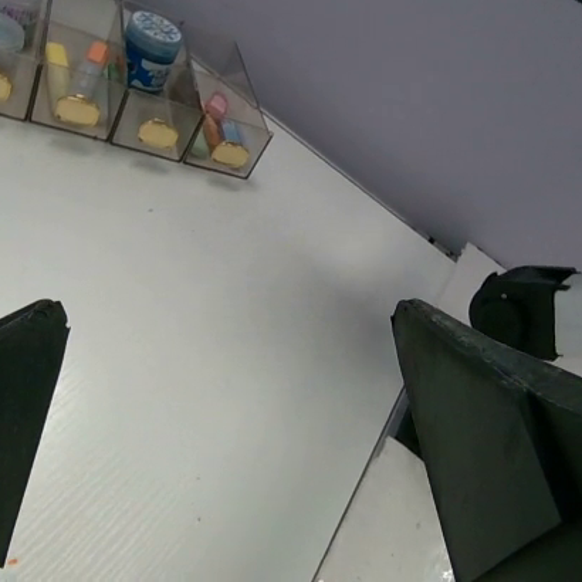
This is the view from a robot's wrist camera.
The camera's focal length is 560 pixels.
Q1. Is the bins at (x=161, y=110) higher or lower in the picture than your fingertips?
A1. higher

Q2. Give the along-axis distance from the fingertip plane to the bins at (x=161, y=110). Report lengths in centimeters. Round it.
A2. 36

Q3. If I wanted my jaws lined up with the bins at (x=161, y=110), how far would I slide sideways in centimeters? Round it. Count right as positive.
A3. -8

